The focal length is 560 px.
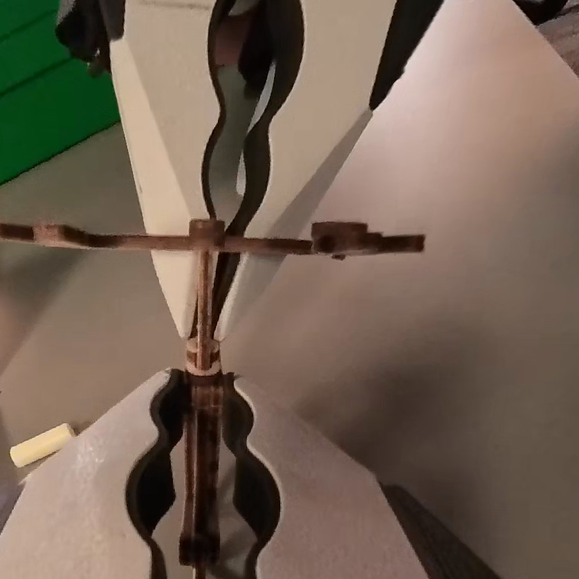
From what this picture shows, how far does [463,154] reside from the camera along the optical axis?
12.60 inches

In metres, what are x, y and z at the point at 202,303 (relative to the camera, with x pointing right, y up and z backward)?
(-0.021, -0.005, -0.130)

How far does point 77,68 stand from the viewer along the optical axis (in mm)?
402

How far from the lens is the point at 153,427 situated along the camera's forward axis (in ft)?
0.343

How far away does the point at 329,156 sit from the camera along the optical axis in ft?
0.478

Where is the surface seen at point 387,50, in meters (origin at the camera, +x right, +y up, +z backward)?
(0.019, 0.050, -0.150)

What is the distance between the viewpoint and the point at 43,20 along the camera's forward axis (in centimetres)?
37.6

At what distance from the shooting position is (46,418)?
0.236 m

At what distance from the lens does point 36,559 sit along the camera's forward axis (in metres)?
0.069

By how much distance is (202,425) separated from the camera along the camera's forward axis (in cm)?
13.2

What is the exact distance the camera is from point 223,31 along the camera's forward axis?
0.605 feet
